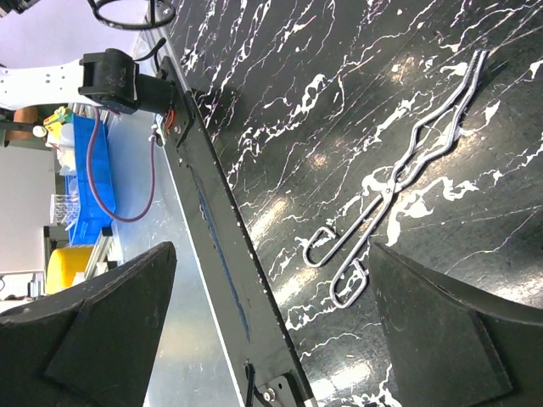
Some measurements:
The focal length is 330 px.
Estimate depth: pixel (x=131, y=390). approximately 10 cm
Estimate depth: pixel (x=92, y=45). approximately 79 cm
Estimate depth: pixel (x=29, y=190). approximately 236 cm
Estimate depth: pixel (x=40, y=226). approximately 233 cm
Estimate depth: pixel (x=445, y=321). approximately 8 cm
